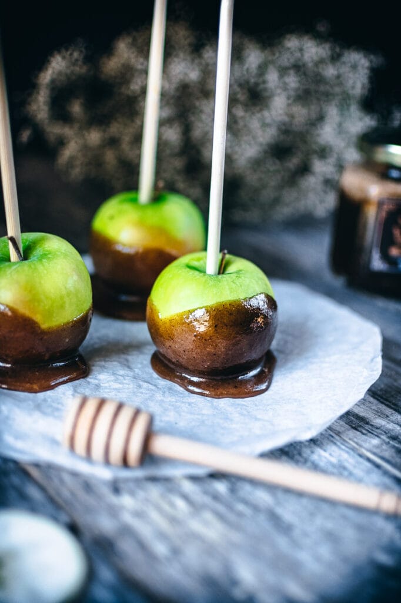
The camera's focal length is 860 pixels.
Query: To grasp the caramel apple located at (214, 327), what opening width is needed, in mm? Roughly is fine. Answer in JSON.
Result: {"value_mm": 77}
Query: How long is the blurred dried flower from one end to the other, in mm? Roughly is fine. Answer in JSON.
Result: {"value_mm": 292}
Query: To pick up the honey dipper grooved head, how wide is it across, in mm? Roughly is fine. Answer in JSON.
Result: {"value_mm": 31}
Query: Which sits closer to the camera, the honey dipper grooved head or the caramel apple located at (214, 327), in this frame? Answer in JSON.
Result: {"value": "honey dipper grooved head"}
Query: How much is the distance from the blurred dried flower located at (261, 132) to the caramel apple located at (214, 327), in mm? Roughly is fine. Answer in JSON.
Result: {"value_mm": 314}
